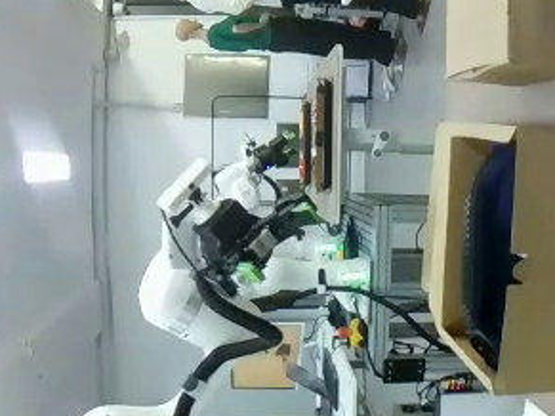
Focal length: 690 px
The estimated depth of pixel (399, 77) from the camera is 4.6 metres.
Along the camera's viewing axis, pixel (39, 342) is 4.2 metres out.
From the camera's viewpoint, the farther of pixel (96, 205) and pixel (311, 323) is pixel (96, 205).
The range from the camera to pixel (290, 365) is 3.3 metres.
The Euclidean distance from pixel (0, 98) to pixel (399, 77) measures 2.6 metres.
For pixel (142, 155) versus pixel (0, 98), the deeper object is pixel (142, 155).
